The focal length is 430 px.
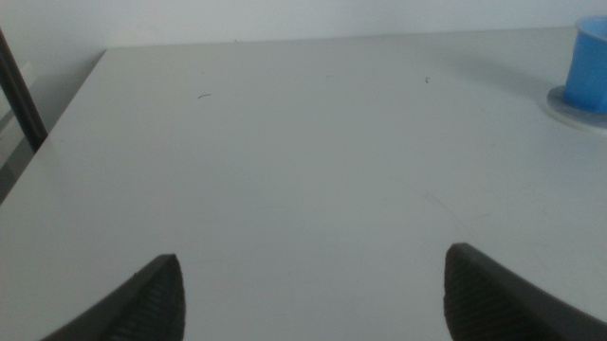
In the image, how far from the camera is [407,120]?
44.3cm

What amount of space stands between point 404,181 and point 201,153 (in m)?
0.186

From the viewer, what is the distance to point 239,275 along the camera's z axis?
0.931 feet

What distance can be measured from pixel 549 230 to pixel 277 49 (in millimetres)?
418

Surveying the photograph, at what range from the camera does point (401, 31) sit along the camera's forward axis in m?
0.626

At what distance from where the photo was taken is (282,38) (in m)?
0.619

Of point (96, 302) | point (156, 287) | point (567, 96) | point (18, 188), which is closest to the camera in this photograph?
point (156, 287)

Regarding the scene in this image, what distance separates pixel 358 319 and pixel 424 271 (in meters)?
0.060

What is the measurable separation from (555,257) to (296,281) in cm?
17.7

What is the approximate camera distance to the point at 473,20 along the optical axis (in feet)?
2.041

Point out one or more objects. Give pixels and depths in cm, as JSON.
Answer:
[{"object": "dark bar", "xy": [19, 90], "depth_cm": 42.2}, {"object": "cup", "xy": [591, 64], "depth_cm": 40.7}]

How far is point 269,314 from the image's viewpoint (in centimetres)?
25.9

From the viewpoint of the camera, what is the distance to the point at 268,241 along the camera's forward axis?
309 mm

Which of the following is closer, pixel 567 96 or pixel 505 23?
pixel 567 96

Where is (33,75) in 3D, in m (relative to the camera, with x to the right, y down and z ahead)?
(-0.380, -0.135, 0.609)

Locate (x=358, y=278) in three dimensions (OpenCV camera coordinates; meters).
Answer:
(0.036, 0.071, 0.280)

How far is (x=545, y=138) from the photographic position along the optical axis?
0.413 meters

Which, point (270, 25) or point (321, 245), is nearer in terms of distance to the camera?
point (321, 245)
